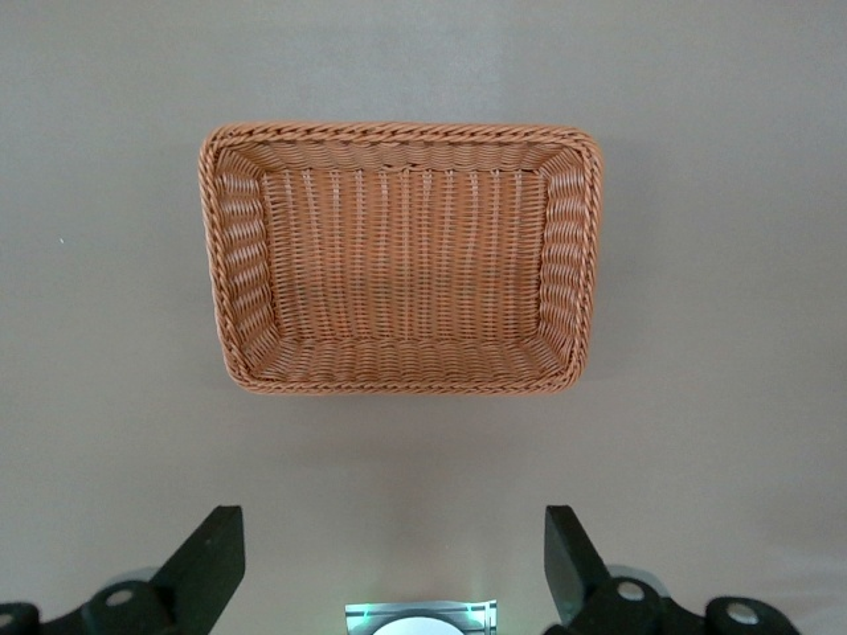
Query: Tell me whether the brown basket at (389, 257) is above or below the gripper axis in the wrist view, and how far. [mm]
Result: 97 mm up.
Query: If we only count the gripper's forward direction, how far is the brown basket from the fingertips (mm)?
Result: 357 mm.
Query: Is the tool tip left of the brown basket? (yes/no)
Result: No.
